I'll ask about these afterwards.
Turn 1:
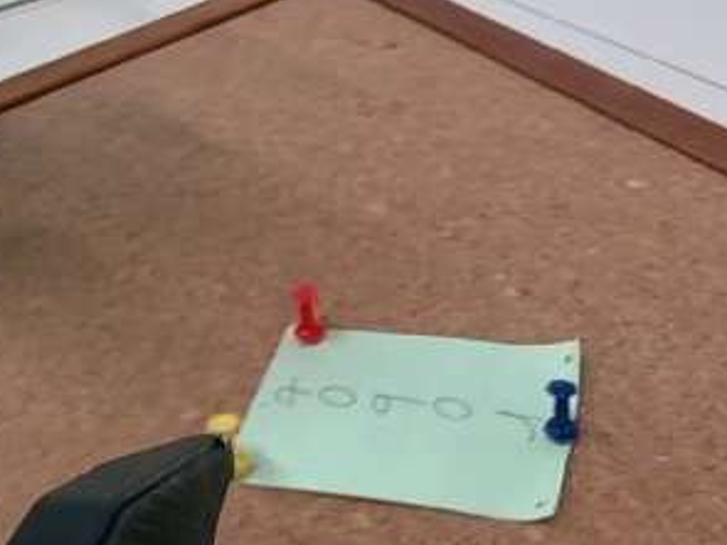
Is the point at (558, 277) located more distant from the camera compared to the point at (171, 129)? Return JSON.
{"value": false}
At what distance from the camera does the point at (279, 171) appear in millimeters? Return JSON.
{"value_mm": 311}
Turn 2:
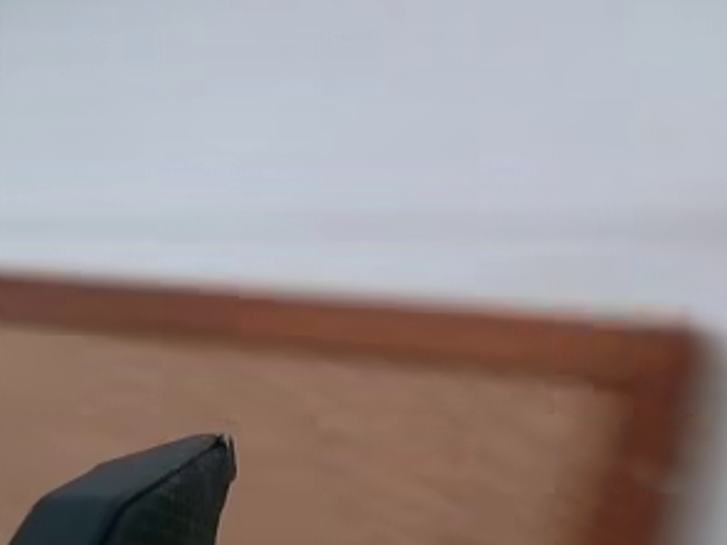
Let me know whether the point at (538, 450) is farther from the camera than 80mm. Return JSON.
{"value": true}
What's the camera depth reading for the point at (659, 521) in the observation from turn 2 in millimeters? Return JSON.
{"value_mm": 169}
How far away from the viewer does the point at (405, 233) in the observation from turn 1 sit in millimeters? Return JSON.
{"value_mm": 277}
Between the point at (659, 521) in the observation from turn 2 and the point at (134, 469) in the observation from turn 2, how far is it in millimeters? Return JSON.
{"value_mm": 111}
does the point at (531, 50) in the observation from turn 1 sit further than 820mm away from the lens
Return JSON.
{"value": false}
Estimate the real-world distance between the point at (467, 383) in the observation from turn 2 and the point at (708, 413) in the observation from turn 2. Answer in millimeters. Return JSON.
{"value_mm": 52}
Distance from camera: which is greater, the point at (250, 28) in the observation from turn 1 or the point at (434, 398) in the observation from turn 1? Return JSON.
{"value": "point at (250, 28) in the observation from turn 1"}
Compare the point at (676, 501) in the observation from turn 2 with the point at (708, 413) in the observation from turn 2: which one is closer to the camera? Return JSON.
{"value": "point at (676, 501) in the observation from turn 2"}
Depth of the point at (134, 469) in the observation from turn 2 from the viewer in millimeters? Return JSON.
{"value_mm": 91}
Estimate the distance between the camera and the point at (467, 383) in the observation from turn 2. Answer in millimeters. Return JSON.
{"value_mm": 209}
